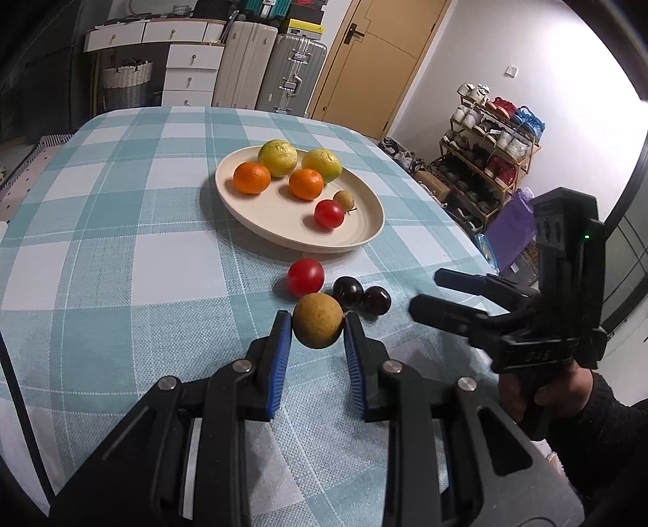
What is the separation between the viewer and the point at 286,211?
261 mm

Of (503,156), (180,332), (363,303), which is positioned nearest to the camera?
(180,332)

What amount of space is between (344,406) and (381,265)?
15.4 cm

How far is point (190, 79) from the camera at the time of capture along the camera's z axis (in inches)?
43.03

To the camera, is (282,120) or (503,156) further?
(503,156)

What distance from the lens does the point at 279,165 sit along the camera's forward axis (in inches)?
10.79

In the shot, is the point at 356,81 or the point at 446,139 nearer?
the point at 446,139

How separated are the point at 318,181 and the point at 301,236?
0.075 meters

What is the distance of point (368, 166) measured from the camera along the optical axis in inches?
17.75

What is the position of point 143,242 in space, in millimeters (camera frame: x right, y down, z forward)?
(-148, -10, 174)

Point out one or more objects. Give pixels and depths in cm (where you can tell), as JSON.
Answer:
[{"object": "purple bag", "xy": [510, 226], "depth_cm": 116.5}, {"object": "shoe rack", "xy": [490, 146]}, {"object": "round tan fruit", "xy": [318, 326], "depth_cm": 11.4}, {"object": "cream plate", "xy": [364, 231], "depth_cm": 27.5}, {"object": "red tomato", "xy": [306, 277], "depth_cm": 18.2}]

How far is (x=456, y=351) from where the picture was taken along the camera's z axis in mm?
208

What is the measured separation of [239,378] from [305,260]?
126mm

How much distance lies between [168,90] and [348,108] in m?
1.611

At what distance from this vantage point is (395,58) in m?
1.734

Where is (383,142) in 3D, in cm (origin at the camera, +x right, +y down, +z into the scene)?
(63.1, -107.5, 215.9)

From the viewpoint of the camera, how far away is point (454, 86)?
1.666 meters

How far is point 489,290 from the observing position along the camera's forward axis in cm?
20.7
